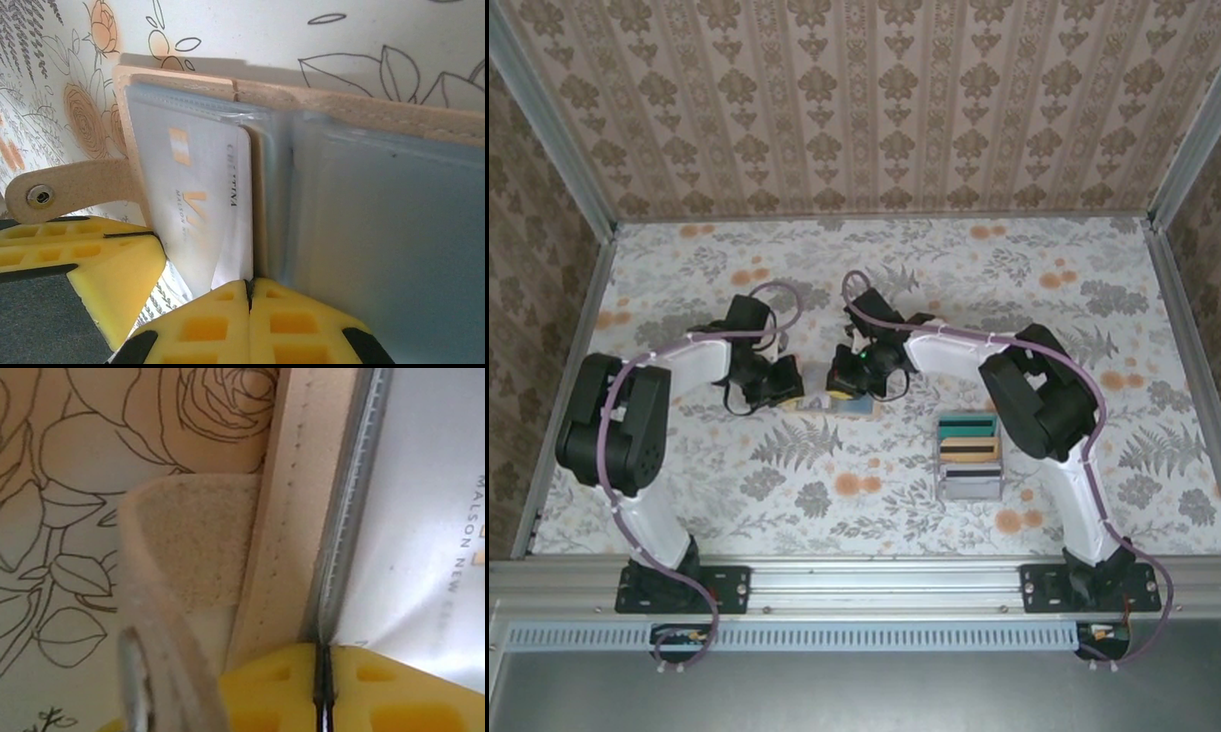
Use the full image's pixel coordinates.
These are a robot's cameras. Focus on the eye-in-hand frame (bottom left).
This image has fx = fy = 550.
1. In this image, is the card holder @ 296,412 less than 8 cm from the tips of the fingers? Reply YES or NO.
YES
